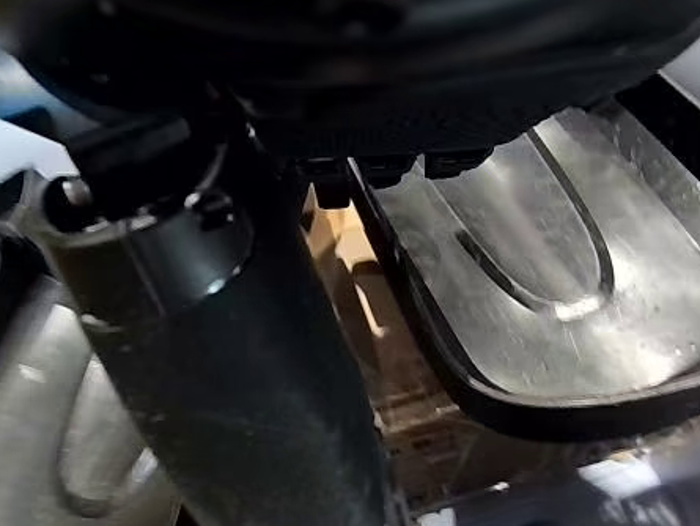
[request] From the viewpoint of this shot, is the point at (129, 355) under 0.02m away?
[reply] no
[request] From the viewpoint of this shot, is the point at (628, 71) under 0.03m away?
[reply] no
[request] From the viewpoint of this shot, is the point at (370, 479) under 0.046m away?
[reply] no
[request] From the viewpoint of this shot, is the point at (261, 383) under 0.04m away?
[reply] no
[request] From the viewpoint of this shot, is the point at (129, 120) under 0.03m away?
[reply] no
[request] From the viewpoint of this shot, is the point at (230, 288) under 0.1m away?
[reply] yes
